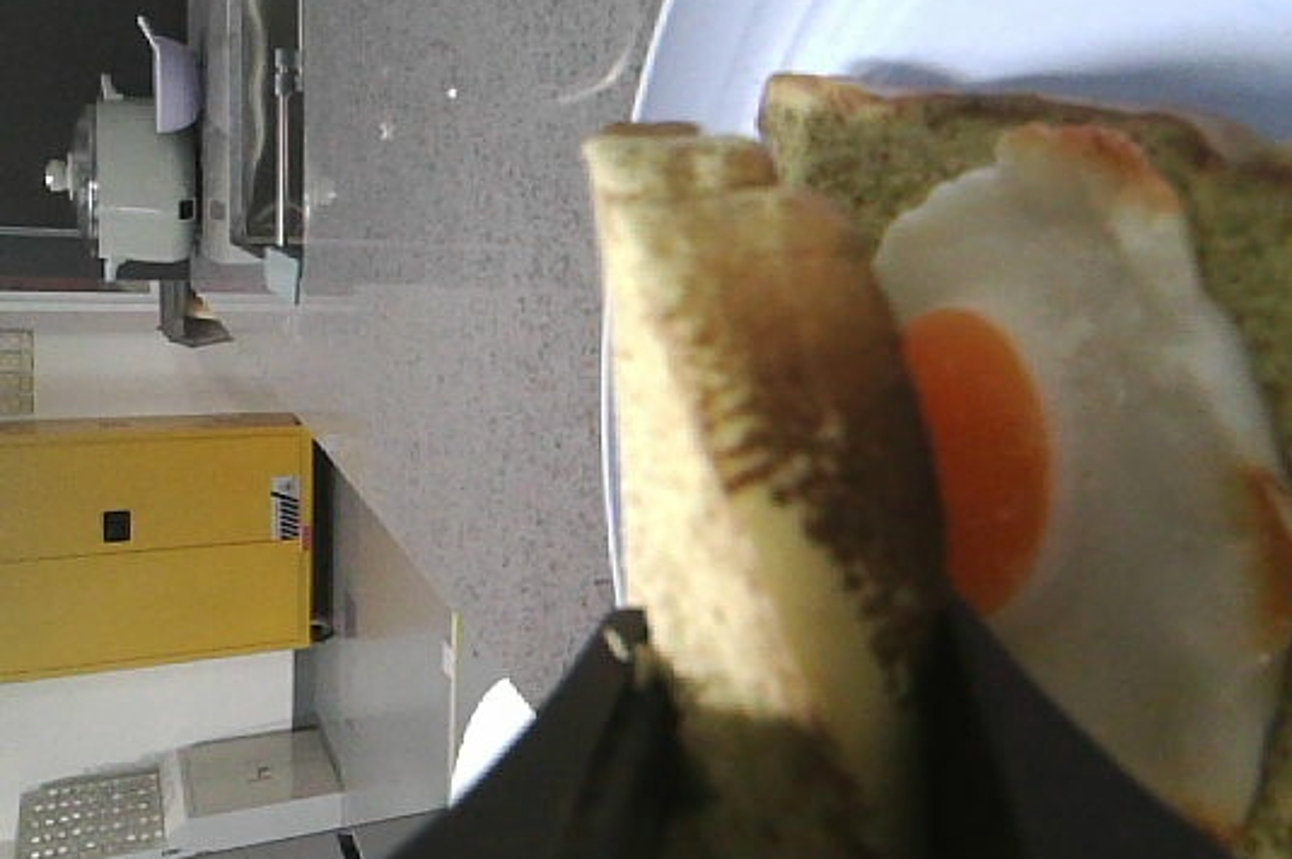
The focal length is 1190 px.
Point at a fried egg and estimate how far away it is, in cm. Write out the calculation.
Pixel: (1087, 469)
Endpoints: (999, 147), (1215, 828)
Apparent size = sqrt((1215 - 999)^2 + (828 - 147)^2) = 714 px
True size ≈ 8.0 cm
Distance from the camera = focal length * true size / apparent size = 1190 * 8.0 / 714 = 13.3 cm
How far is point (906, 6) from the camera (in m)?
0.21
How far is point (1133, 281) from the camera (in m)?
0.13
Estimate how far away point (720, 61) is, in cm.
23.1
